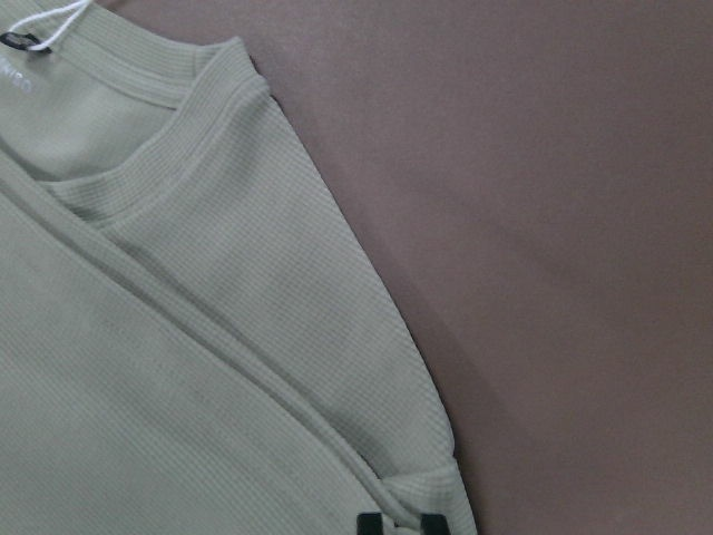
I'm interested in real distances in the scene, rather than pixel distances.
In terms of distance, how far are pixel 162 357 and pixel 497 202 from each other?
0.448 feet

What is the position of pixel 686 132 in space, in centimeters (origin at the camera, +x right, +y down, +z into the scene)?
(11.1, -4.5, 17.3)

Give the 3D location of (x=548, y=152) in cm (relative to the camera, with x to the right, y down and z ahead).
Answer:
(6.7, -4.0, 18.1)

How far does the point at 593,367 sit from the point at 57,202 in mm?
212

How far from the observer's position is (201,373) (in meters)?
0.191

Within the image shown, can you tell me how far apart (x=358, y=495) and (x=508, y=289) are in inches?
3.41

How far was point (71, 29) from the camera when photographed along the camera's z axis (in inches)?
8.50

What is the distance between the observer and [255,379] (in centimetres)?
18.9

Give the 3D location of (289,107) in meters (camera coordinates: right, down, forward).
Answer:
(-0.027, -0.061, 0.200)

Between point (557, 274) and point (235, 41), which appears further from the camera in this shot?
point (235, 41)

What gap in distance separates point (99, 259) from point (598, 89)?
7.71 inches

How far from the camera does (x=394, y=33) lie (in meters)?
0.194

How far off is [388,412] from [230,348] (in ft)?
0.207

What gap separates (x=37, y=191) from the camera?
0.690 feet

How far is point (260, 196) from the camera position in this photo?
0.643ft

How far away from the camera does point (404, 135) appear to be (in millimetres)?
191

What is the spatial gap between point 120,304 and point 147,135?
0.068m

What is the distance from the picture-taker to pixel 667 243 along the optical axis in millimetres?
172

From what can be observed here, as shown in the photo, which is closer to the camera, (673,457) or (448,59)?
(673,457)

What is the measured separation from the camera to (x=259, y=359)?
0.191 m
